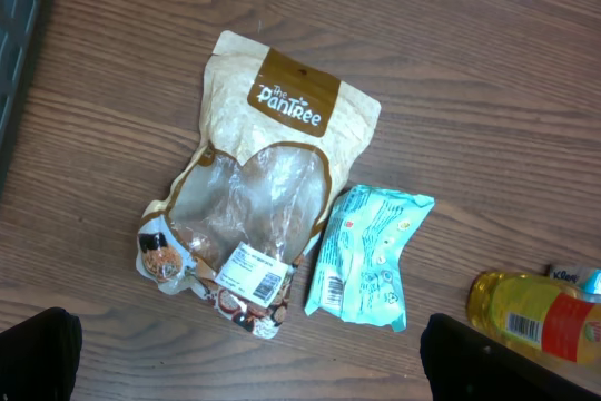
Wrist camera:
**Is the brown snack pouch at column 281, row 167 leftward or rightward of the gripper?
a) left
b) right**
b

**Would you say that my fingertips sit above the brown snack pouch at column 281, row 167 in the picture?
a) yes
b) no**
b

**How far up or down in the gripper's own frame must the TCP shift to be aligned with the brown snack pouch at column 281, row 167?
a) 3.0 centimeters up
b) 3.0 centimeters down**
b

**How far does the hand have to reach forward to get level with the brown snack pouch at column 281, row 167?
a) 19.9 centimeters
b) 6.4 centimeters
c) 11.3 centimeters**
a

